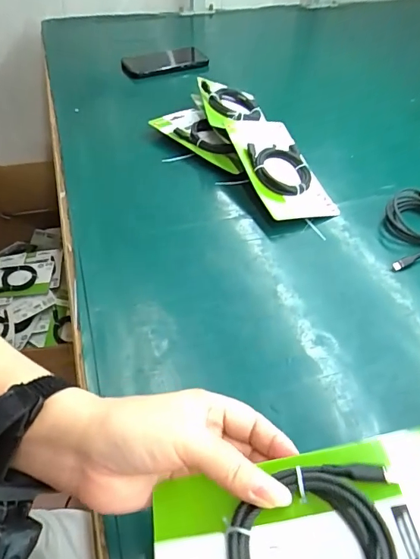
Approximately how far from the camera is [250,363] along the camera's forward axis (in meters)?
0.40

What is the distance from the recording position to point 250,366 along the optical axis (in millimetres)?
399

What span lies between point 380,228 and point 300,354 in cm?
22.9

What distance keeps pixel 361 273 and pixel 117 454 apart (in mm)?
345

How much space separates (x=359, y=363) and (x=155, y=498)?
23.3 centimetres

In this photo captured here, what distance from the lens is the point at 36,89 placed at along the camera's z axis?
1.12 metres

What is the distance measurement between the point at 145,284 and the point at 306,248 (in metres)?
0.19

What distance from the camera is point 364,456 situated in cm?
23.8

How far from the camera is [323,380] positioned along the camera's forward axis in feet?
1.27

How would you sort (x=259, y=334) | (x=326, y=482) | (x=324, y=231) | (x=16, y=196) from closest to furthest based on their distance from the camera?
(x=326, y=482)
(x=259, y=334)
(x=324, y=231)
(x=16, y=196)

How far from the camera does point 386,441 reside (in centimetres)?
24.3

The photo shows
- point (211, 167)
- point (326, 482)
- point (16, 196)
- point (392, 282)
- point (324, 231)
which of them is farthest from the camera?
point (16, 196)

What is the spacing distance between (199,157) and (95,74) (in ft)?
2.65

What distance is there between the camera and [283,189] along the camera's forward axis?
1.814 feet

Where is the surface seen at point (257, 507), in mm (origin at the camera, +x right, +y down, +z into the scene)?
(25, 120, 227)

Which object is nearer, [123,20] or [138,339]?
[138,339]

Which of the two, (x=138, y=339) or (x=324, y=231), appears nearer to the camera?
(x=138, y=339)

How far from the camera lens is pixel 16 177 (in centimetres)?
113.0

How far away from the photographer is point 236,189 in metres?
0.58

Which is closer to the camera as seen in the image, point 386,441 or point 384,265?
point 386,441

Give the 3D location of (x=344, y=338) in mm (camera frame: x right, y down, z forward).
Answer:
(131, 57, 420)

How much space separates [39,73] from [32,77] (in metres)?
0.03

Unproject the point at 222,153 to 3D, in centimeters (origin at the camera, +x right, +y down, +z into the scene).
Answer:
(1.8, -18.1, 62.0)
